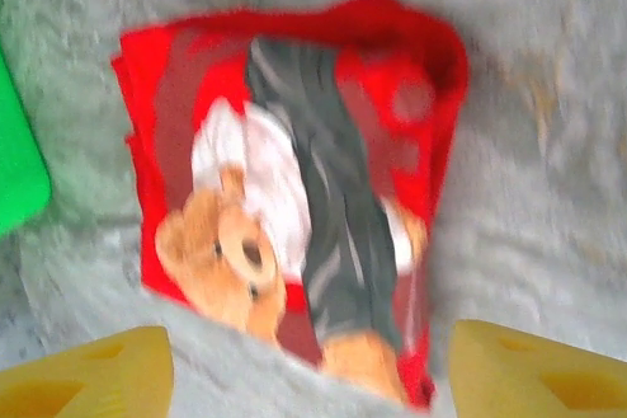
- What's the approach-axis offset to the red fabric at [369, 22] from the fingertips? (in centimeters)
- 18.5 cm forward.
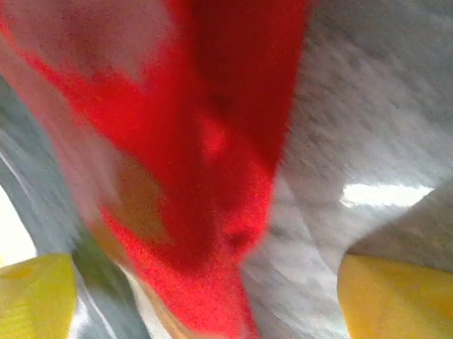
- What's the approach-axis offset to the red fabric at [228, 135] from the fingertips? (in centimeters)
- 0.6 cm forward.
